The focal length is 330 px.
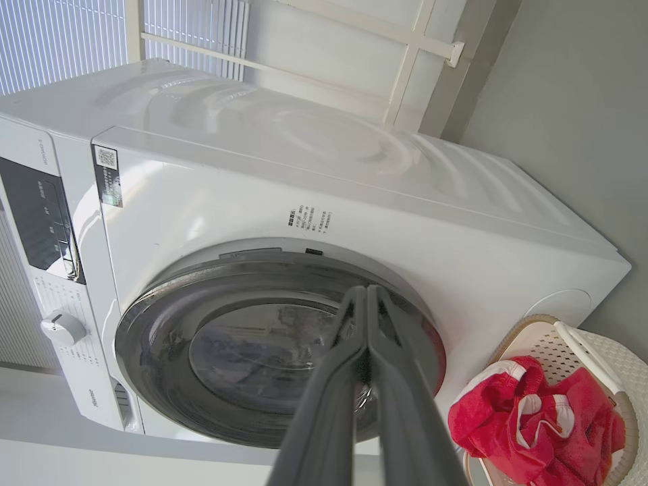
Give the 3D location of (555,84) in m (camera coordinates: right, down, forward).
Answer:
(0.472, -0.326, 0.633)

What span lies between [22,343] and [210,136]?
2.105m

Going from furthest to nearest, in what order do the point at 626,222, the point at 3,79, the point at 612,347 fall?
the point at 3,79
the point at 626,222
the point at 612,347

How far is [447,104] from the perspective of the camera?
997 millimetres

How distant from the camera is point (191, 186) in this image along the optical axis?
0.374 m

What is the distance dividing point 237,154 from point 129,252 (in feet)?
0.592

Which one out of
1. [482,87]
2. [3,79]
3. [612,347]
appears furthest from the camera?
[3,79]

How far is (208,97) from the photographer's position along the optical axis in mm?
551

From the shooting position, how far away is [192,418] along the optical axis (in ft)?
1.891

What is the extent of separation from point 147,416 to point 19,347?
1769mm

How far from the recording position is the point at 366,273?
395 millimetres

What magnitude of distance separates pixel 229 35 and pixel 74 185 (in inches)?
34.55

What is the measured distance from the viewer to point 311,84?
1.115m

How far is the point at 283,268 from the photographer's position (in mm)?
379

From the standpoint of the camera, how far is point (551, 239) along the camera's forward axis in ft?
1.340

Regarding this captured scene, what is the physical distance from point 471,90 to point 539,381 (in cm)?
82.5

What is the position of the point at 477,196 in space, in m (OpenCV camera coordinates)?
(0.225, -0.068, 0.472)

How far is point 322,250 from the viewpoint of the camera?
15.74 inches

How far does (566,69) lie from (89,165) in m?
0.807

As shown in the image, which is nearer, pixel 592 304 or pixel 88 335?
pixel 592 304

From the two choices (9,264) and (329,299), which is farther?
(9,264)

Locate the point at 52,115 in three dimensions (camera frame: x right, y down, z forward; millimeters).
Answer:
(-295, -138, 378)

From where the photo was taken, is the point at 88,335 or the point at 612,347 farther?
the point at 88,335
